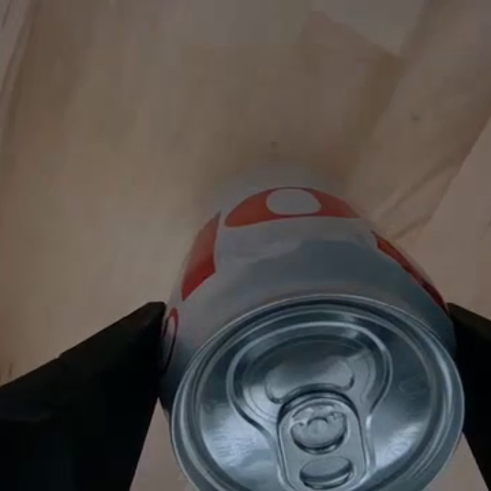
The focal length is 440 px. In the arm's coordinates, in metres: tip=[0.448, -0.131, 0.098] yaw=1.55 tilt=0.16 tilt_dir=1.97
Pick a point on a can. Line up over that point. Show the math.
Can: pixel (314, 394)
Going straight down, the gripper lands at: (301, 326)
Error right in the image ≈ -0.003 m
Error up in the image ≈ -0.002 m
Image right, in the arm's axes = (cos(yaw), sin(yaw)) = (cos(1.55), sin(1.55)) = (0.021, 1.000)
Image up, in the arm's axes = (-sin(yaw), cos(yaw)) = (-1.000, 0.021)
Move = error right · image right + error up · image up = -0.003 · (0.021, 1.000) + (-0.002) · (-1.000, 0.021) = (0.002, -0.003) m
New position = tip + move = (0.448, -0.131) + (0.002, -0.003) = (0.450, -0.134) m
Length of the move = √(0.002² + (-0.003)²) = 0.004 m
Lined up to begin with (within 0.02 m)? 0.004 < 0.02, so yes
